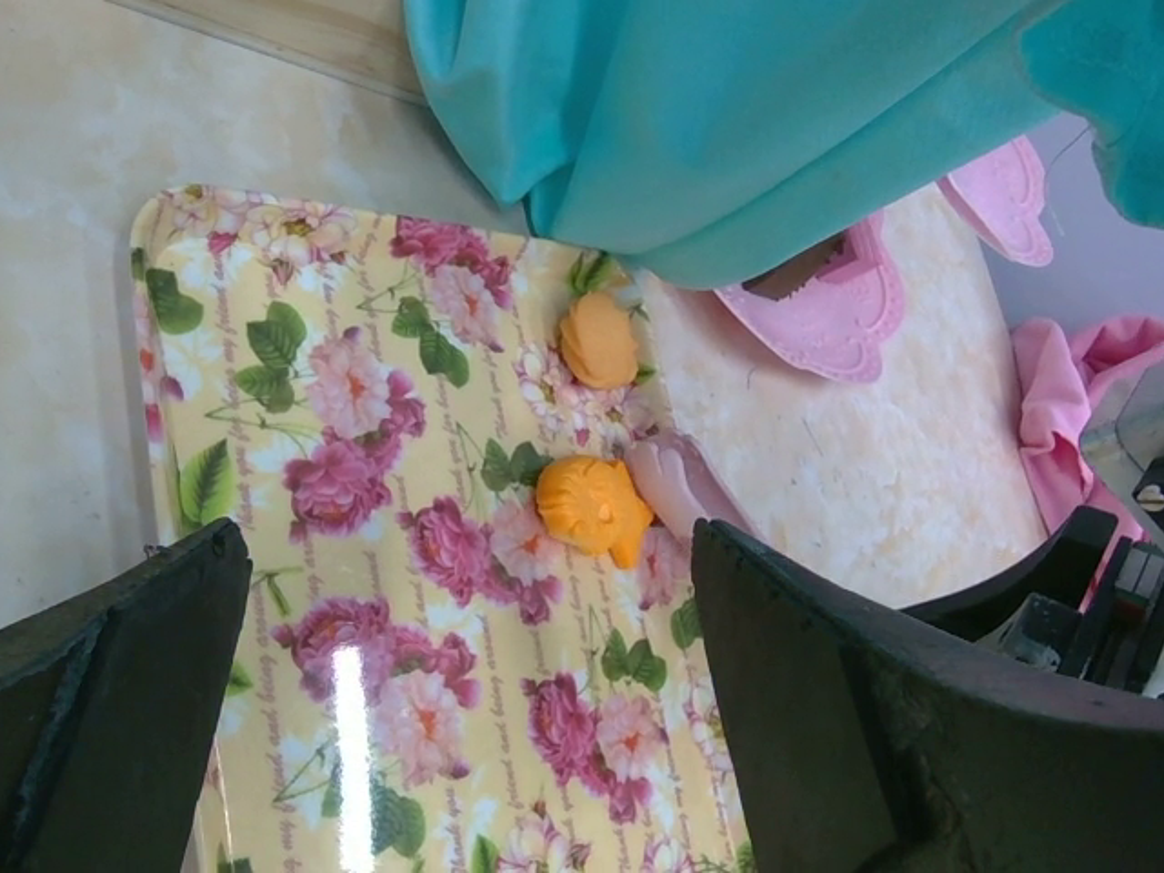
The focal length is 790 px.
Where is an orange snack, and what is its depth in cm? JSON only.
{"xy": [597, 517], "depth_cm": 28.1}
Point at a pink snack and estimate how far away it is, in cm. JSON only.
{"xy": [677, 482], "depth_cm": 29.9}
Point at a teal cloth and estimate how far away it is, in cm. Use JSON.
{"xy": [697, 128], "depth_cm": 22.2}
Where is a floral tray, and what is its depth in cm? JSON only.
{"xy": [473, 728], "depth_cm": 24.5}
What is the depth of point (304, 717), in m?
0.215
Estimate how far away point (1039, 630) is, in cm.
20.1
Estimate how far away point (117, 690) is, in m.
0.095
